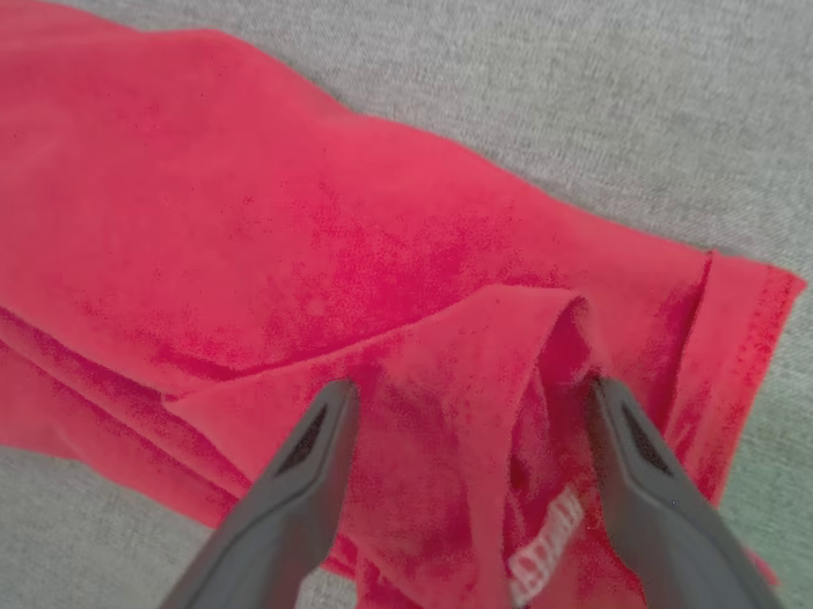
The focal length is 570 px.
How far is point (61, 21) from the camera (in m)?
0.163
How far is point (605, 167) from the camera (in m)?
0.142
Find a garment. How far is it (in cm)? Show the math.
Pixel: (80, 237)
Edge pixels: (102, 472), (276, 61)
Apparent span = sqrt((276 - 102)^2 + (472 - 61)^2) = 446 px
Actual span: about 11.7 cm
Depth = focal length * actual span / apparent span = 570 * 11.7 / 446 = 15.0 cm
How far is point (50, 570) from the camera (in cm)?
16.4
